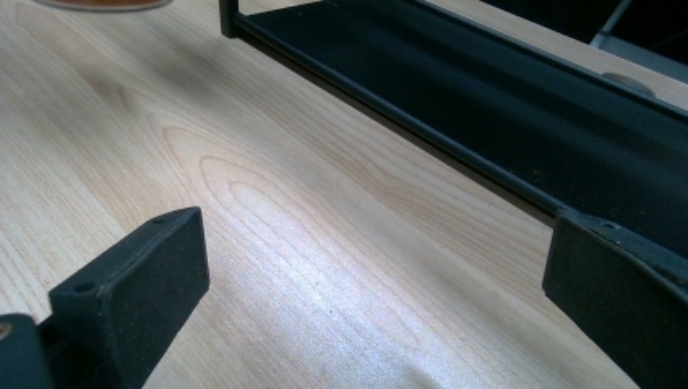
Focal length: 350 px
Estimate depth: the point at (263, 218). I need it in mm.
211 mm

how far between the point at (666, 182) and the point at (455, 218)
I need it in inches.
7.6 in

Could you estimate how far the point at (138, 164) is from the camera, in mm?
223 mm

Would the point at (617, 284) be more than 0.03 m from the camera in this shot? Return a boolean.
true

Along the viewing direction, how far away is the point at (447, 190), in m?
0.258 m

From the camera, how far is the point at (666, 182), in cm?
28.4 cm

